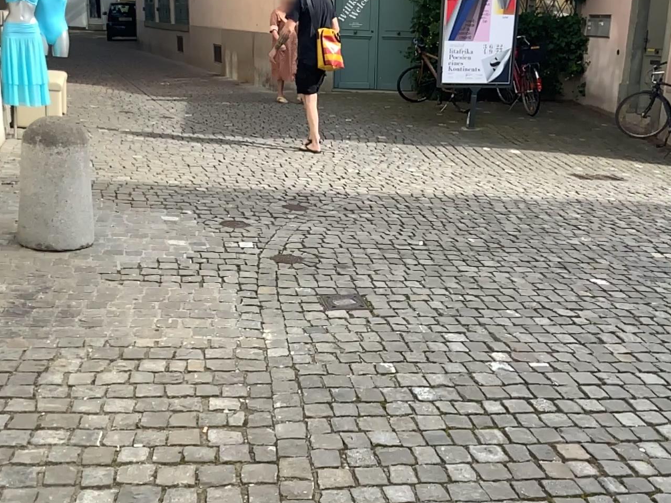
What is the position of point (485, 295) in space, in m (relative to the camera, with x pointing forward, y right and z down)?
(4.44, 0.79, 0.23)

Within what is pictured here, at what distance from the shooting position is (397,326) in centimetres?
387

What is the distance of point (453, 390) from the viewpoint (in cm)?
322

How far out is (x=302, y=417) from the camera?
115 inches

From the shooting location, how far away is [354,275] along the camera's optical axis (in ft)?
15.2

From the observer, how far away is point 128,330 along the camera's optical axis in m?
3.58

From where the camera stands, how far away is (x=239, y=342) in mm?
3544

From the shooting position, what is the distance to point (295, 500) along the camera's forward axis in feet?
7.91

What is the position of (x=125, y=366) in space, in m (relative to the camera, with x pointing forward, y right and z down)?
(3.22, -0.80, 0.44)

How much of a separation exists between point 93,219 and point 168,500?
275cm

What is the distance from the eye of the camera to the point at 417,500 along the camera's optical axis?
245 centimetres

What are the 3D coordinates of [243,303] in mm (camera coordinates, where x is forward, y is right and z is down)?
(4044, -440, 248)

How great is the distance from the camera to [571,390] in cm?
330
